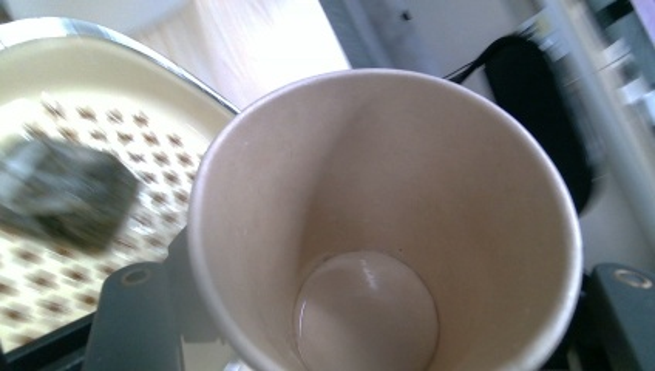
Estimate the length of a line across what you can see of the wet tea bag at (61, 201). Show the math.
Actual size ≈ 4.0 cm
Edges: (54, 238), (74, 144)
Size in pixels = √((74 − 54)² + (238 − 144)²) = 96 px
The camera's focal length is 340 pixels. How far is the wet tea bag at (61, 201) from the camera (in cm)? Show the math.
Distance = focal length × actual size ÷ size in pixels = 340 × 4.0 ÷ 96 = 14.2 cm
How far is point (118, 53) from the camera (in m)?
0.152
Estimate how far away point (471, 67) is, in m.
0.879
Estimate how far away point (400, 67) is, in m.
1.731
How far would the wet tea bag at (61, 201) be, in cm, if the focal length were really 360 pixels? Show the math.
Distance = focal length × actual size ÷ size in pixels = 360 × 4.0 ÷ 96 = 15.0 cm
